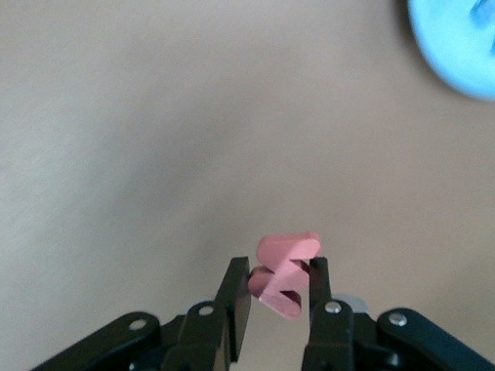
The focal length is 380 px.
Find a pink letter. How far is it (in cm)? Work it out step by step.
Location: (285, 271)
Endpoints: (270, 308), (293, 233)
Size in pixels = √((293 - 270)² + (308 - 233)²) = 78 px
Physical size ≈ 3.3 cm
Depth = focal length × physical size / size in pixels = 380 × 3.3 / 78 = 16.1 cm
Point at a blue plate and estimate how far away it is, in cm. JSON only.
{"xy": [448, 49], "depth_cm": 31.5}
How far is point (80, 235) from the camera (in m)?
0.32
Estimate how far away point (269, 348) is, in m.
0.41
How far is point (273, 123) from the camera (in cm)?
31.8
